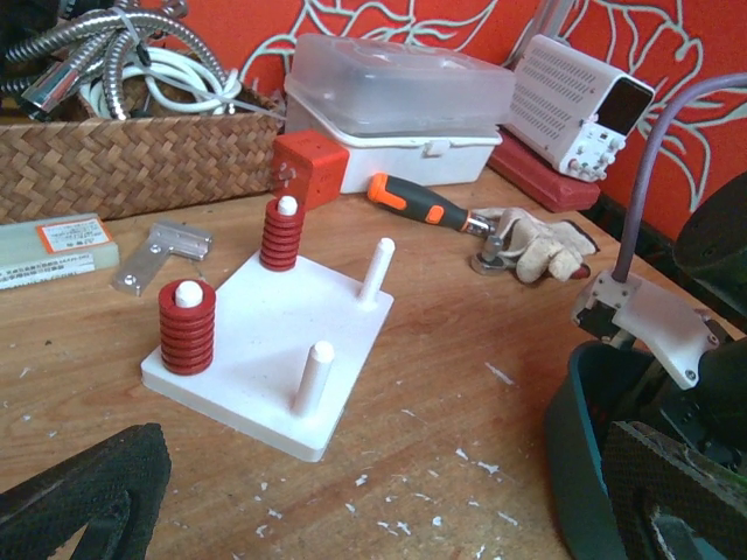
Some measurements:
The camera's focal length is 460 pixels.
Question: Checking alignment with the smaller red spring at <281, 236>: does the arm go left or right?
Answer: Left.

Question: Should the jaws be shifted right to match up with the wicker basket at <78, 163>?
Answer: Nope.

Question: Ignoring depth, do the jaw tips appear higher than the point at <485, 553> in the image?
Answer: Yep.

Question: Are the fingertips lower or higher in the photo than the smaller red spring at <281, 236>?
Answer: Lower.

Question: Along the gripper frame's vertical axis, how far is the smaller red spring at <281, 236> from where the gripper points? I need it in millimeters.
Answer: Down 43 mm.

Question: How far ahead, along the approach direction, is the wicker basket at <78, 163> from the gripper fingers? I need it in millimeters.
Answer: 256 mm.

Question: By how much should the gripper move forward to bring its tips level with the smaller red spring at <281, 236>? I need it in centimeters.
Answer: 25.3 cm.

